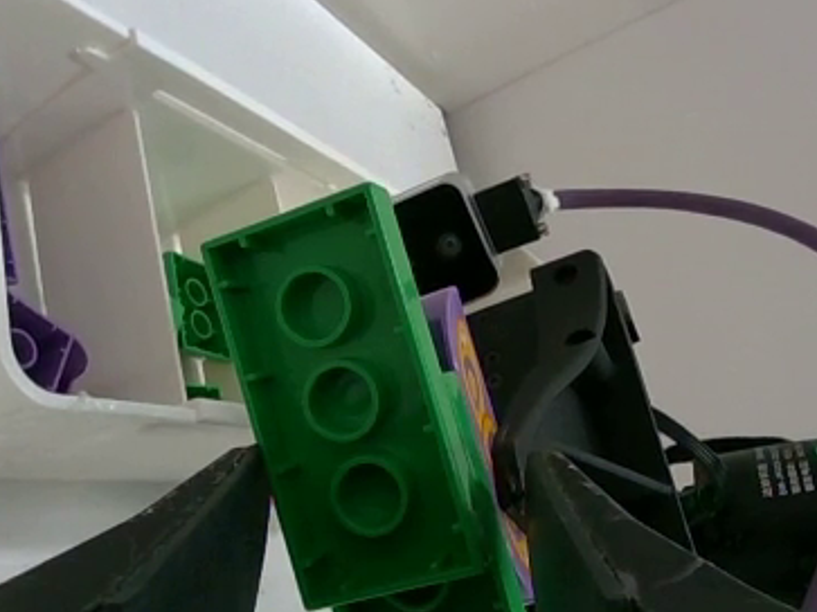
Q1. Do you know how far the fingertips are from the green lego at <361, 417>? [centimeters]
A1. I'd put it at 1.3 cm.

